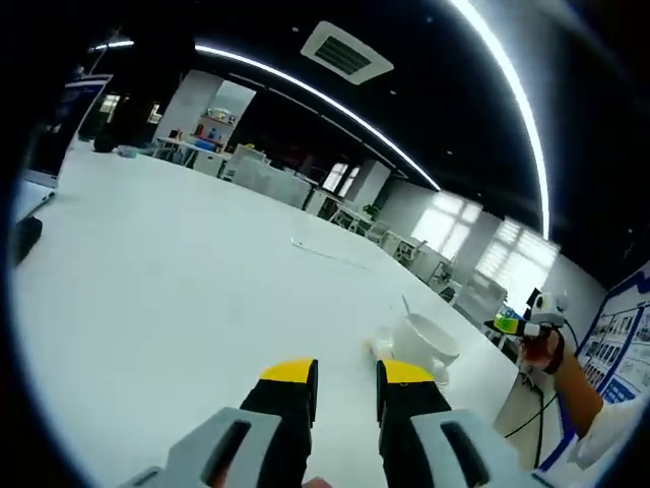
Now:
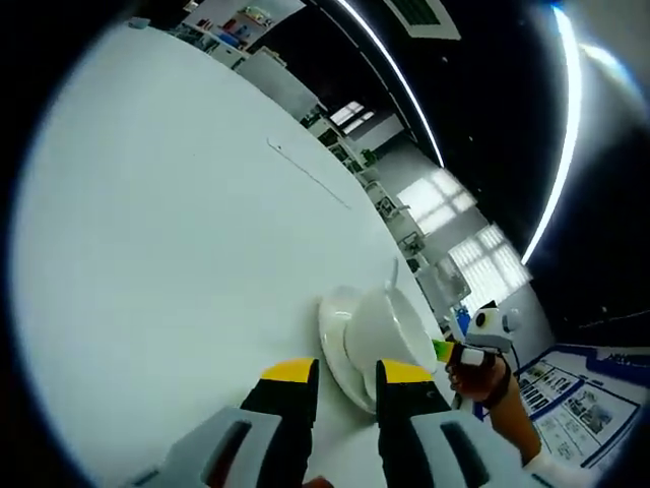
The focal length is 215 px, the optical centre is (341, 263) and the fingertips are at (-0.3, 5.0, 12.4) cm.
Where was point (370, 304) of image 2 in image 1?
[399, 331]
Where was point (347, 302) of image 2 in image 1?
[386, 335]
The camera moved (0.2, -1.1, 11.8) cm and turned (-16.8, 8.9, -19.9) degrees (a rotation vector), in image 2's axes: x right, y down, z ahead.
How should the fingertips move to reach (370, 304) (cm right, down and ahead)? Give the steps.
In image 1: (399, 331)
Lens distortion: too large to triangulate
Depth ≈ 17.0 cm
Right of the camera = (x - centre x) · depth / focal length = (370 - 341) · 17.0 / 215 = 2.3 cm
Down from the camera = (y - centre y) · depth / focal length = (304 - 263) · 17.0 / 215 = 3.2 cm
From the fingertips = (right, down, depth) - fingertips = (2.3, 3.2, 17.0) - (-0.3, 5.0, 12.4) = (2.6, -1.8, 4.6) cm
Between the fingers? no
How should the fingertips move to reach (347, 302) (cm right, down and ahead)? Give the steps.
In image 1: (386, 335)
Lens distortion: too large to triangulate
Depth ≈ 24.5 cm
Right of the camera = (x - centre x) · depth / focal length = (347 - 341) · 24.5 / 215 = 0.7 cm
Down from the camera = (y - centre y) · depth / focal length = (302 - 263) · 24.5 / 215 = 4.4 cm
From the fingertips = (right, down, depth) - fingertips = (0.7, 4.4, 24.5) - (-0.3, 5.0, 12.4) = (1.0, -0.6, 12.1) cm
Between the fingers? no
